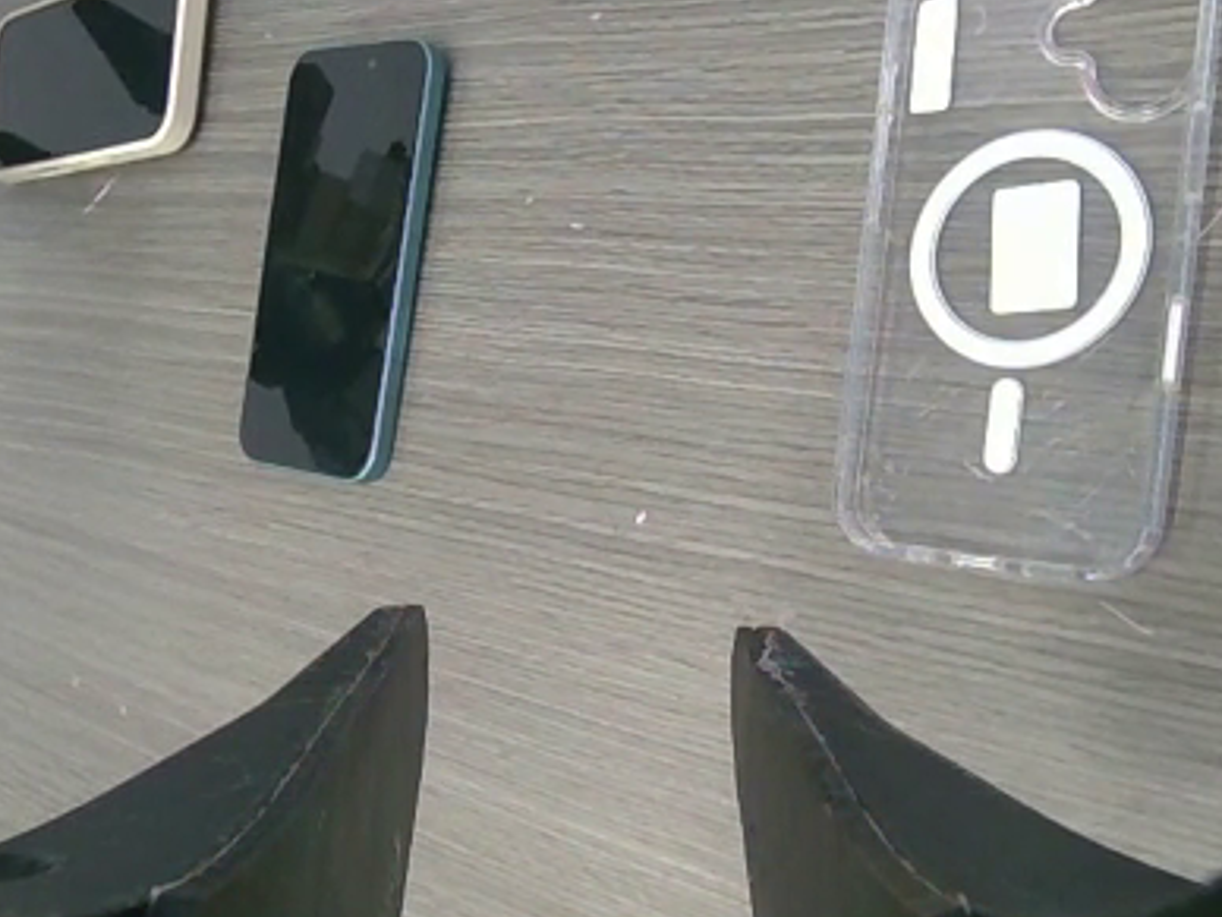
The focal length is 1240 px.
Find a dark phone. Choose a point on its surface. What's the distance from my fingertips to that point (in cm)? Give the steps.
Where the fingertips would meet: at (573, 652), depth ≈ 14.9 cm
Dark phone: at (341, 259), depth ≈ 41.4 cm
Ahead = object depth - fingertip depth = 41.4 - 14.9 = 26.5 cm
Right of the fingertips ≈ -8.3 cm
Down from the fingertips ≈ -9.9 cm
Straight-line distance = √(ahead² + right² + down²) = √(26.5² + (-8.3)² + (-9.9)²) = 29.5 cm
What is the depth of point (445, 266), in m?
0.40
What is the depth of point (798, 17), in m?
0.33
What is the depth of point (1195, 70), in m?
0.27
